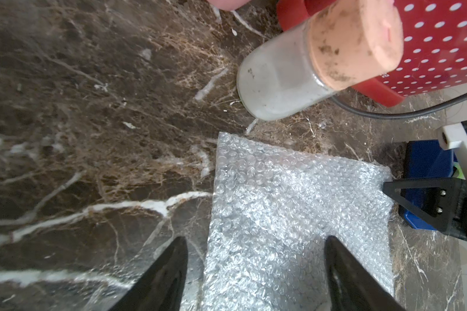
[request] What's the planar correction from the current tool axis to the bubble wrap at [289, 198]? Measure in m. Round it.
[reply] 0.04 m to the right, 0.06 m down
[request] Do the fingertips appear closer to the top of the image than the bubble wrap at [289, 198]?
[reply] no
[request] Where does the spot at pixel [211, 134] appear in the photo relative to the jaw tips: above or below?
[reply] above
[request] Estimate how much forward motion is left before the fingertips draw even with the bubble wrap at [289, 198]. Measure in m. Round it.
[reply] 0.09 m
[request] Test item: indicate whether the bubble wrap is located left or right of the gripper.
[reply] right
